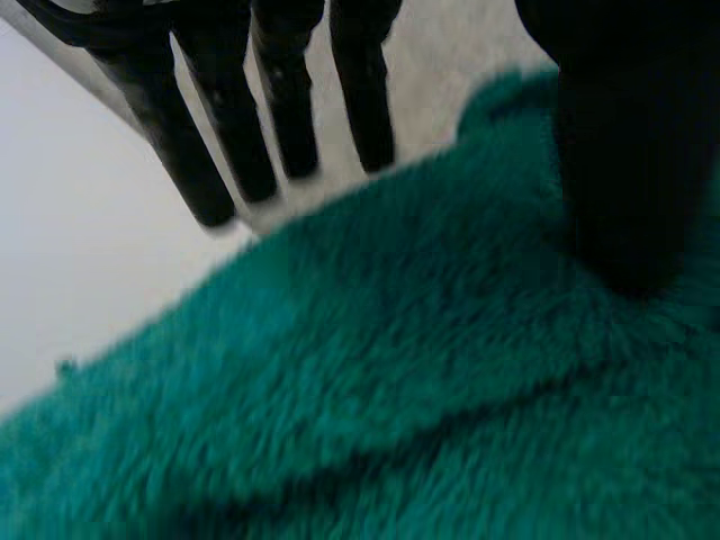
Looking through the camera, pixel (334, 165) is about 0.54 m away.
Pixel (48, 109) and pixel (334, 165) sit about 0.34 m from each other.
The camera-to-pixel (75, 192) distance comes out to 0.51 m.
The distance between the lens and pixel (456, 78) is 0.50 m.
